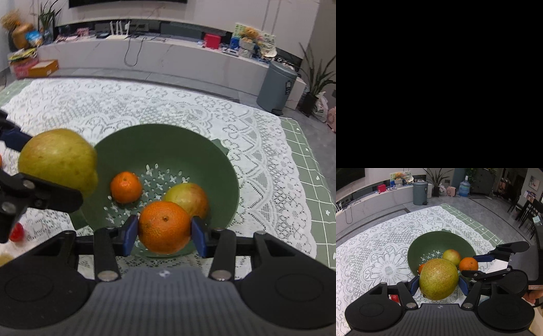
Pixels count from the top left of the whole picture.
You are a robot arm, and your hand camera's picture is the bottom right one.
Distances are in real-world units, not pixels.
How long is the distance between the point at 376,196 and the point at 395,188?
0.368 meters

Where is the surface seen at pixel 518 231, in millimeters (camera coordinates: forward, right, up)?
(1535, 1719, 508)

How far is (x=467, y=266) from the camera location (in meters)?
0.209

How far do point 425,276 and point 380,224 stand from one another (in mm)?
485

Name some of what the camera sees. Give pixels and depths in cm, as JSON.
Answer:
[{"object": "big green-yellow pear", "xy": [439, 279], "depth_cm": 11.8}]

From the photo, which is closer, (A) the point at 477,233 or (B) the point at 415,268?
(B) the point at 415,268

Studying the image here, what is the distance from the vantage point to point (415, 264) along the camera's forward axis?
0.293 meters

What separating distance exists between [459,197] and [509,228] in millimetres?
1350

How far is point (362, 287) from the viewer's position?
0.238 meters

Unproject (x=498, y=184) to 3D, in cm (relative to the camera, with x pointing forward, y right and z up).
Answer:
(298.7, 273.6, 324.5)

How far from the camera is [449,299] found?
0.264 meters

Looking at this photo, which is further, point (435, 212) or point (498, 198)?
point (498, 198)

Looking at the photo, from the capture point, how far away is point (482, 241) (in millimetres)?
444

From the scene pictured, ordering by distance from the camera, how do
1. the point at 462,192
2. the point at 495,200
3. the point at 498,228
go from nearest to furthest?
the point at 498,228 < the point at 462,192 < the point at 495,200

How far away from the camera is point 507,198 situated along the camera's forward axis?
3292 mm

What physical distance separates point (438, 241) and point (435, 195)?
6.239ft

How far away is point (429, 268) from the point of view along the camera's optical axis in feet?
0.418

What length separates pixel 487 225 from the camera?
1379 millimetres
